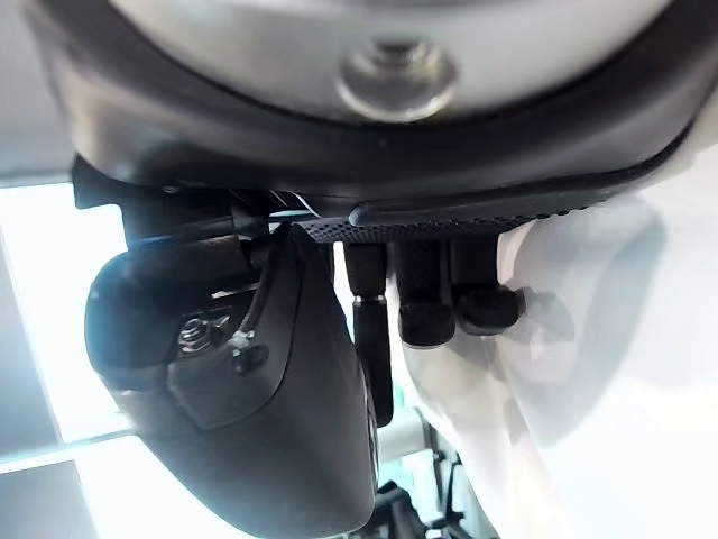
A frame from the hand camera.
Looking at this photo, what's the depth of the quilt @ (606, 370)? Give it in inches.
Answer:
~4.1in
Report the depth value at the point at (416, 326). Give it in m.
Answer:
~0.119m
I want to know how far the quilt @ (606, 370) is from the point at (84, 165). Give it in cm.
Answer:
~14.0cm
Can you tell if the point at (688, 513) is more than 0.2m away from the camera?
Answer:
No
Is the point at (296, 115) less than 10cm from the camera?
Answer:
Yes
